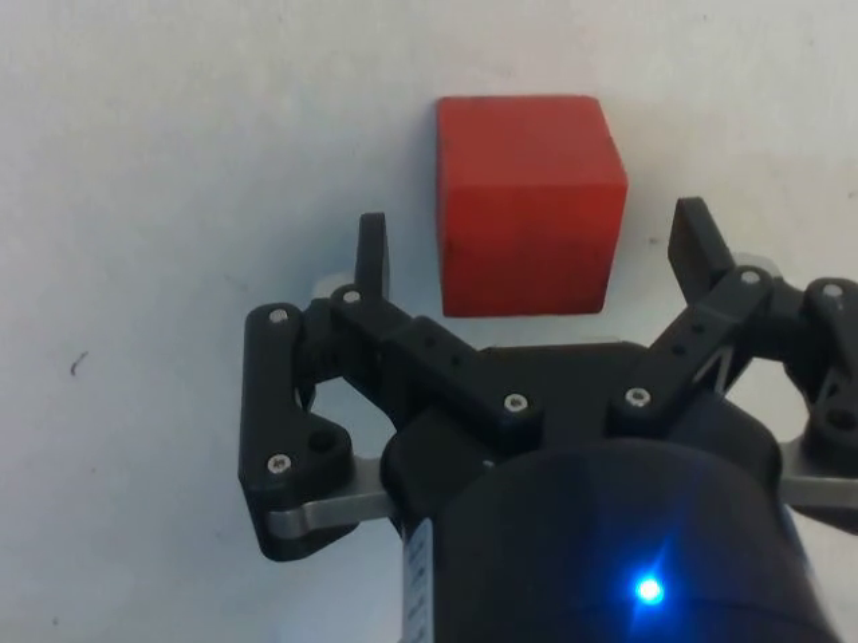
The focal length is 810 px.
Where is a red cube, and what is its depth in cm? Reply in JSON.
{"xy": [531, 174], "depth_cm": 22.0}
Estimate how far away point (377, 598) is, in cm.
45.7
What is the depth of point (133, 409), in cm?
34.3
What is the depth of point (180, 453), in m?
0.364
